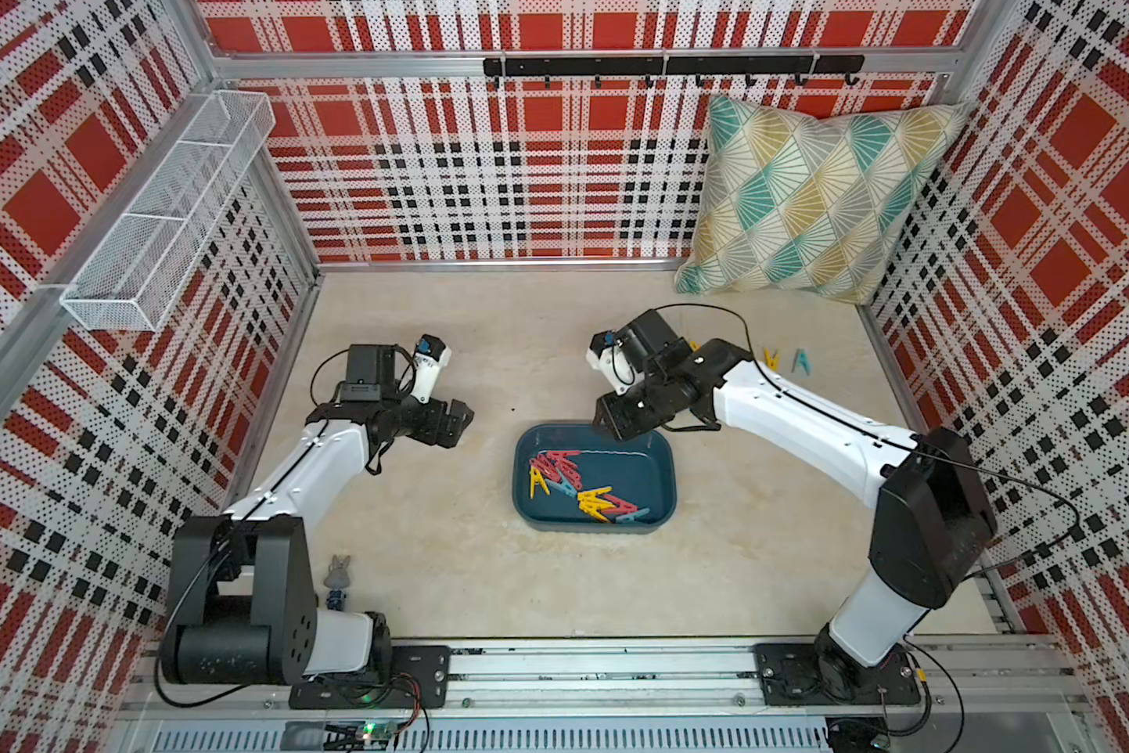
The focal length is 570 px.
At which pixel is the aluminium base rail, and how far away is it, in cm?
(543, 711), 73.9 cm
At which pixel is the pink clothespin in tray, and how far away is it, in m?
(555, 464), 0.936 m
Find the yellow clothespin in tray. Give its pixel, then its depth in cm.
(591, 502), 89.7 cm
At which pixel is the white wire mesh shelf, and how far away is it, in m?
(136, 273), 0.705 m
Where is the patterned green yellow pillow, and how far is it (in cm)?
(794, 205), 96.5 cm
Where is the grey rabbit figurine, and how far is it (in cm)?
(337, 578), 81.4 cm
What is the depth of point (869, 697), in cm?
73.1
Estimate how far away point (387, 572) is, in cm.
83.7
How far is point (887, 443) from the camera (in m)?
0.486
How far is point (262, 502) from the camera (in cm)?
47.9
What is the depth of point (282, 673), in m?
0.423
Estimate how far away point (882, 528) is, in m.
0.472
